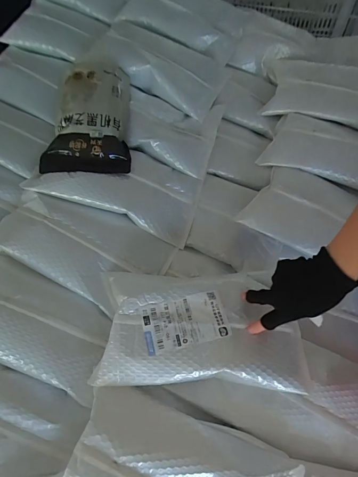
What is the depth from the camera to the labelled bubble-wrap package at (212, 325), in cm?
48.7
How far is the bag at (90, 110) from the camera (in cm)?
61.6
